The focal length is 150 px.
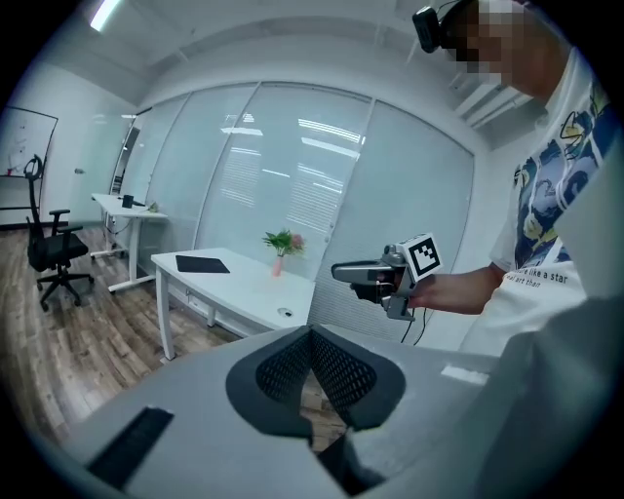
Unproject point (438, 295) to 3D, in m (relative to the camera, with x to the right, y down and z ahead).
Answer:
(0.241, 0.090, 0.227)

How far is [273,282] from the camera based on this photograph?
0.847 m

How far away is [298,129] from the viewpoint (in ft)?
3.345

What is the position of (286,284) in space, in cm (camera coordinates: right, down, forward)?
(-16.4, 21.4, 88.1)

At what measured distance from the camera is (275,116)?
102.1 centimetres

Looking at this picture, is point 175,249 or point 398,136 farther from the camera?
point 175,249

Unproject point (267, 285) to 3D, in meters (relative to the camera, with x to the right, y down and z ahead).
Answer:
(-0.249, 0.197, 0.779)

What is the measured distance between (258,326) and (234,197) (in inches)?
41.34

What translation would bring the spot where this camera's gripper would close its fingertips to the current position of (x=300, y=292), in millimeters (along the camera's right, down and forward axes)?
(-78, 199, 720)

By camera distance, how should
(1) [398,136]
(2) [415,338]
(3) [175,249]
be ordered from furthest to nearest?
(3) [175,249]
(2) [415,338]
(1) [398,136]

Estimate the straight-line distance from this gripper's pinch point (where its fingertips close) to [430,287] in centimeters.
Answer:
24.3

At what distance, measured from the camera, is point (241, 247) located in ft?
3.749

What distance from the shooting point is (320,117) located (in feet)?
3.275

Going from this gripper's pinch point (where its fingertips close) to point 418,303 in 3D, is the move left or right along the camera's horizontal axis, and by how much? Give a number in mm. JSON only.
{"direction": "right", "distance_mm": 195}

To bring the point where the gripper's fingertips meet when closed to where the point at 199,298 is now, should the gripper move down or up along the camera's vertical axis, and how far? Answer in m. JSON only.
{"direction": "down", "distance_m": 0.173}

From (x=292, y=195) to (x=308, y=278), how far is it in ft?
2.119

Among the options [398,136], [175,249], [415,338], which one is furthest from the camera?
[175,249]

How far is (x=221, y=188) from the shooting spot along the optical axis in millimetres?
1113

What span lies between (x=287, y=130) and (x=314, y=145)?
0.952 ft

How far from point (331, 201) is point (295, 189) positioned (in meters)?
0.287

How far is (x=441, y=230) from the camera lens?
3.253ft

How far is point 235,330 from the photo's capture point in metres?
1.224

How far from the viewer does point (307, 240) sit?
1.093 m

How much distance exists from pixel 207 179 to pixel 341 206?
1.223m

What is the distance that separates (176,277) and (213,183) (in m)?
0.980

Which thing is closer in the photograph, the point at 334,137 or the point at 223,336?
the point at 334,137
